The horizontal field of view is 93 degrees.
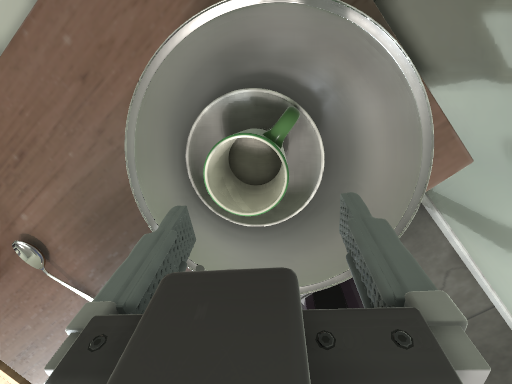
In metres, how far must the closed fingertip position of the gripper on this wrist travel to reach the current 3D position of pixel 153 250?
0.07

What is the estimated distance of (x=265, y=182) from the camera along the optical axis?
0.32 meters

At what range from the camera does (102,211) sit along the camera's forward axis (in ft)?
1.25

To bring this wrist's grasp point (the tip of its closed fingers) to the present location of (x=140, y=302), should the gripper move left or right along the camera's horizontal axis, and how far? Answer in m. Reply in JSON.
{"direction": "left", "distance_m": 0.052}

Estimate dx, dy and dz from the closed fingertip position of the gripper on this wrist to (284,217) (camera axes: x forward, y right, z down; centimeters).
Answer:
(12.2, 2.8, 1.2)

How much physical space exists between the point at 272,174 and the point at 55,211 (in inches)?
13.81

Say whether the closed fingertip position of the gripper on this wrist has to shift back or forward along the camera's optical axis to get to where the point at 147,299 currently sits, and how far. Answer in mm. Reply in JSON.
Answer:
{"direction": "back", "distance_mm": 53}

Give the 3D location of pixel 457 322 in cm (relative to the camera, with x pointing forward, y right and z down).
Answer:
(6.9, 5.7, 3.7)

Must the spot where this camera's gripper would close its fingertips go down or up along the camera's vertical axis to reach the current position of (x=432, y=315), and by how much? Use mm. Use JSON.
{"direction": "down", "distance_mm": 19}

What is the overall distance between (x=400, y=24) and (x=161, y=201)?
53.4 centimetres

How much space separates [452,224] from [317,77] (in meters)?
1.08

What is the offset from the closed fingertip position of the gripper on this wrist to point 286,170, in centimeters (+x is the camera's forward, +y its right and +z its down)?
(6.3, 2.3, -3.6)

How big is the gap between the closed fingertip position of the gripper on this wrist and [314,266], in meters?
0.14

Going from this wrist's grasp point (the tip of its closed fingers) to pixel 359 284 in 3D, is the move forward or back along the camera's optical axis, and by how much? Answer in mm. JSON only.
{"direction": "back", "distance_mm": 44}

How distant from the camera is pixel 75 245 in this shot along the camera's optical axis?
40.4 centimetres

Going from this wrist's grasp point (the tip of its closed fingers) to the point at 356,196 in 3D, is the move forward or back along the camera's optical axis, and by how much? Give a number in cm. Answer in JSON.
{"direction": "back", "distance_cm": 1.9}

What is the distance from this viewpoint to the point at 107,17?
0.30 metres

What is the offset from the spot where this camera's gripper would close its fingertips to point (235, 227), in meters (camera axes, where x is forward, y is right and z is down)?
(0.156, -0.031, 0.029)

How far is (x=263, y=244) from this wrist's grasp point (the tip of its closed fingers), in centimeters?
15.5

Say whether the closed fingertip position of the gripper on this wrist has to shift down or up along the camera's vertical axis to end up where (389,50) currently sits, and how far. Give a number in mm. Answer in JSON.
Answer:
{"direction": "up", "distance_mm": 120}
